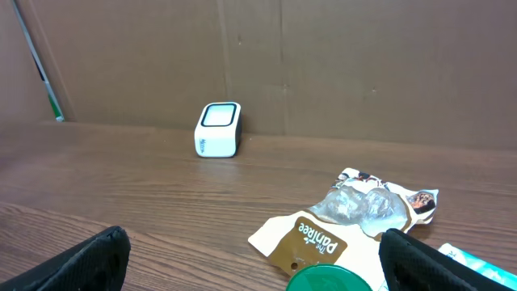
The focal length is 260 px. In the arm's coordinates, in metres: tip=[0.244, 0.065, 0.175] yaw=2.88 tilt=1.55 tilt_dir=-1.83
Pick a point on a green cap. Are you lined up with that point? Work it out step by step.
Green cap: pixel (324, 277)
Where the gripper would land if lowered straight down: below the image
Error right in the image ≈ 0.043 m
Error up in the image ≈ 0.060 m
Image right, in the arm's axes = (cos(yaw), sin(yaw)) = (cos(2.88), sin(2.88)) = (-0.966, 0.259)
Image up, in the arm's axes = (-sin(yaw), cos(yaw)) = (-0.259, -0.966)
Move = error right × image right + error up × image up = 0.043 × (-0.966, 0.259) + 0.060 × (-0.259, -0.966) = (-0.057, -0.047) m
New position = tip + move = (0.244, 0.065) + (-0.057, -0.047) = (0.187, 0.018) m
Length of the move = √((-0.057)² + (-0.047)²) = 0.074 m
Lined up (within 0.02 m)? 0.074 ≥ 0.02, so no
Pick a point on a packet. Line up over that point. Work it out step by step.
Packet: pixel (327, 234)
Where the gripper would land if lowered straight down: below the image
Error right in the image ≈ 0.069 m
Error up in the image ≈ 0.151 m
Image right, in the arm's axes = (cos(yaw), sin(yaw)) = (cos(2.88), sin(2.88)) = (-0.966, 0.259)
Image up, in the arm's axes = (-sin(yaw), cos(yaw)) = (-0.259, -0.966)
Move = error right × image right + error up × image up = 0.069 × (-0.966, 0.259) + 0.151 × (-0.259, -0.966) = (-0.106, -0.128) m
New position = tip + move = (0.244, 0.065) + (-0.106, -0.128) = (0.138, -0.063) m
Length of the move = √((-0.106)² + (-0.128)²) = 0.166 m
Lined up already (within 0.02 m)? 0.166 ≥ 0.02, so no
